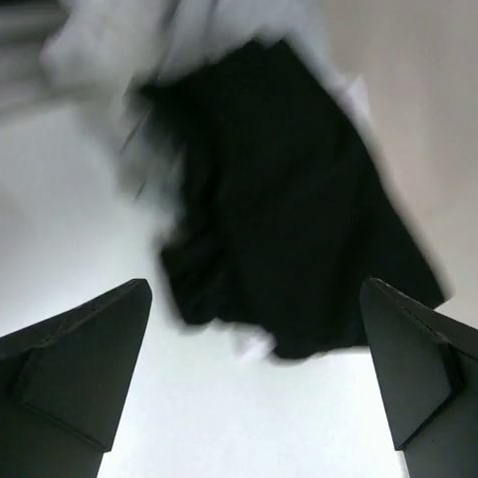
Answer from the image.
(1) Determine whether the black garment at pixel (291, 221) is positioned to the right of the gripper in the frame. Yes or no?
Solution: Yes.
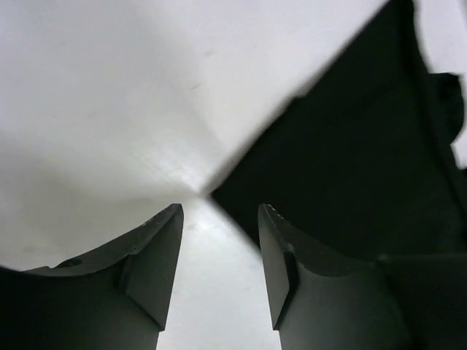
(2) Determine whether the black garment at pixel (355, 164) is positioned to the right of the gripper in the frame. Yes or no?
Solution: Yes.
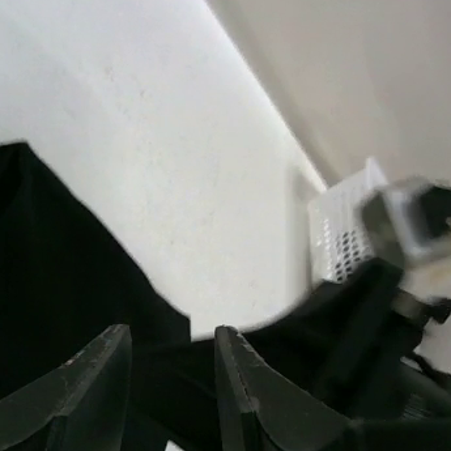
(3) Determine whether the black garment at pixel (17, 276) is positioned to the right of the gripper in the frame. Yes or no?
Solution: No.
